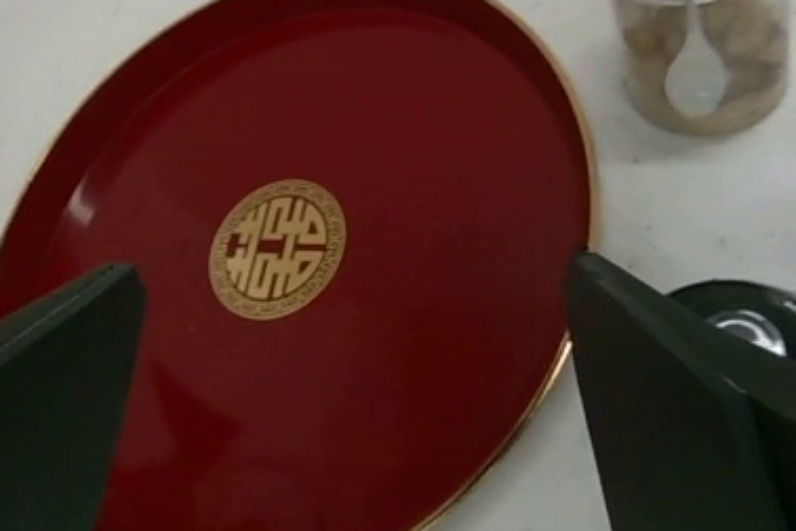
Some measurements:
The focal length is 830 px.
**Would the gold emblem make it through a 0.032 metres-wide passage? Reply YES or NO.**
NO

**What's the depth to the gold emblem?**
About 0.385 metres

